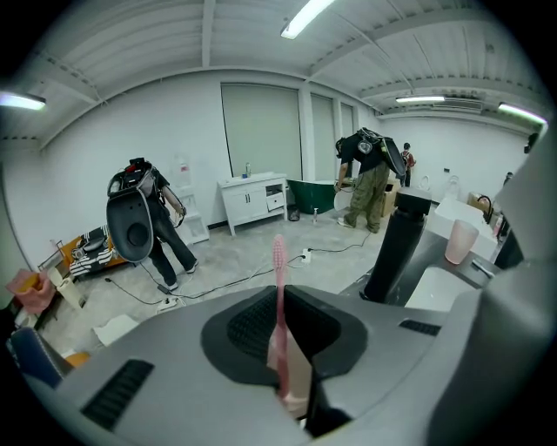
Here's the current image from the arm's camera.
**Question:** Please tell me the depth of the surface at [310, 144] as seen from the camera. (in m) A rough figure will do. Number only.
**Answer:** 2.5

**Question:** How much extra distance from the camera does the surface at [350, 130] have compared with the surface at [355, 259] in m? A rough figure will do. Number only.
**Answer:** 1.7

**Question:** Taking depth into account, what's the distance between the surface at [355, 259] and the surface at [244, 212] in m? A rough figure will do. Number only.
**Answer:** 1.6

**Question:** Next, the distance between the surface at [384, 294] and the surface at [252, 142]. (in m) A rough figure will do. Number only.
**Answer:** 2.6

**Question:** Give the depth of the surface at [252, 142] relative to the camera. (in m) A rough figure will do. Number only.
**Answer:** 2.1

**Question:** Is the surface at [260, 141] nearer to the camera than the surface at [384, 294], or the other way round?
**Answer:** surface at [384, 294]

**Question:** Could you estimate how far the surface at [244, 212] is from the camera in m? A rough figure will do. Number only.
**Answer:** 1.9

